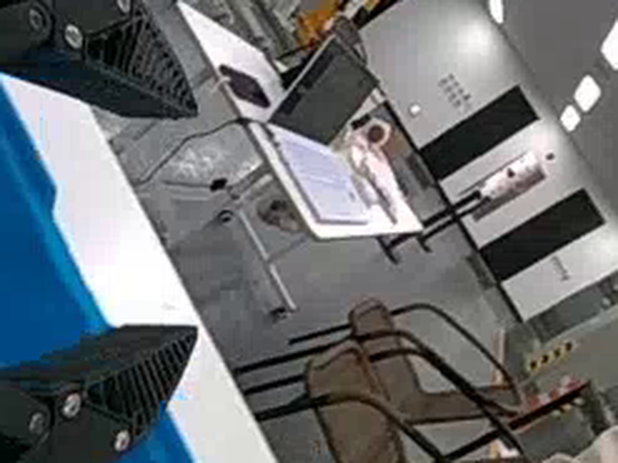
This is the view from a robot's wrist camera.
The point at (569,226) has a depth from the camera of 7.7 m.
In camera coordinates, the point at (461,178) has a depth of 7.9 m.
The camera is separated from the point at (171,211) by 1.3 m.
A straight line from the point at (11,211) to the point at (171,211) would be 1.0 m long.
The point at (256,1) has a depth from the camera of 5.2 m.
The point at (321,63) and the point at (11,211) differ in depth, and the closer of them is the point at (11,211).
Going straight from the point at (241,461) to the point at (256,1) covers 5.3 m.
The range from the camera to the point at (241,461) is 0.4 m.
